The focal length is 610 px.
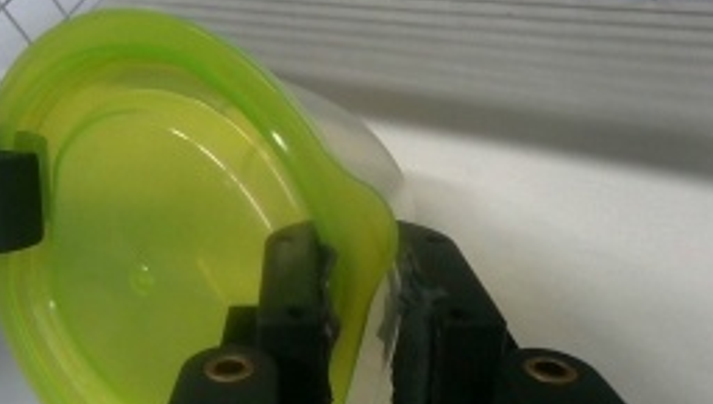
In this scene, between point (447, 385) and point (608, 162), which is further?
point (608, 162)

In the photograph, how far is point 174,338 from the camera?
13.6cm

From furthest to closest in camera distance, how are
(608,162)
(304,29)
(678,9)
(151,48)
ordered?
(304,29) > (678,9) > (608,162) > (151,48)

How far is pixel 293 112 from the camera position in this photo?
0.341ft

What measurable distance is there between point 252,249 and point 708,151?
0.137m

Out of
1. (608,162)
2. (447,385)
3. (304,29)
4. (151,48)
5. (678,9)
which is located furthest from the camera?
(304,29)

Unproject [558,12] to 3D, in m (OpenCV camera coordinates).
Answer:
(0.072, -0.068, 0.233)

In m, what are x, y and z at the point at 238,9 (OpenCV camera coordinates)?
(-0.056, -0.089, 0.284)

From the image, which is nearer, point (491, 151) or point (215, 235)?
point (215, 235)

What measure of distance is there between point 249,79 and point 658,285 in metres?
0.119

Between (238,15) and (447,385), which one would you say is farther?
(238,15)

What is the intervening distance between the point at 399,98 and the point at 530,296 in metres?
0.090

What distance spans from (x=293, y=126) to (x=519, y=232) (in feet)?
0.318

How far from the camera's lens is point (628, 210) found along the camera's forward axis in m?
0.176

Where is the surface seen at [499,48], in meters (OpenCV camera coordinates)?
(0.050, -0.054, 0.227)

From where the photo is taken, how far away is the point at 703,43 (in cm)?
20.8

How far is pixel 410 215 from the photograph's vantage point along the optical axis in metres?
0.191

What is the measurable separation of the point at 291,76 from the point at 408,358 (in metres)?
0.177

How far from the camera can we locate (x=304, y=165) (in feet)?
0.335

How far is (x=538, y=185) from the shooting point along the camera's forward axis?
0.187 meters

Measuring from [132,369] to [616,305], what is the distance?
125 mm

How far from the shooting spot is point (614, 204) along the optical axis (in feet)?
0.584

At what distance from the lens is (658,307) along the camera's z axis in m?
0.157
